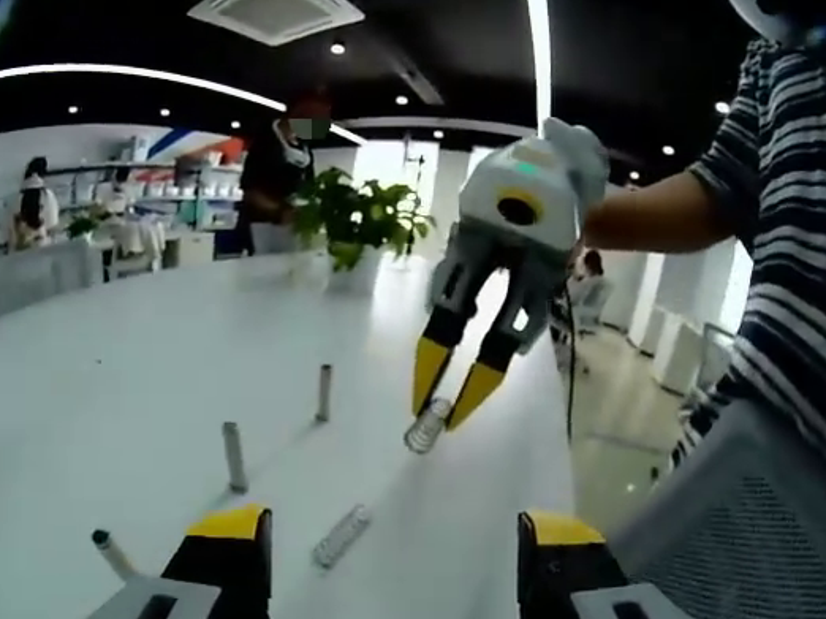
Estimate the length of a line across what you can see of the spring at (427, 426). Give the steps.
True size: about 3.8 cm
Edges: (412, 451), (445, 400)
Size in the image = sqrt((445 - 412)^2 + (451 - 400)^2) = 61 px
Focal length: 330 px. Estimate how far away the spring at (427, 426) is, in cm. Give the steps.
Distance = focal length * true size / size in the image = 330 * 3.8 / 61 = 20.6 cm
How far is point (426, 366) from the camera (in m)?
0.204
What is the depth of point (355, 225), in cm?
78.4
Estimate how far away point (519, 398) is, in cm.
42.9
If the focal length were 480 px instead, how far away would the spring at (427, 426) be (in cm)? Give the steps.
Distance = focal length * true size / size in the image = 480 * 3.8 / 61 = 29.9 cm
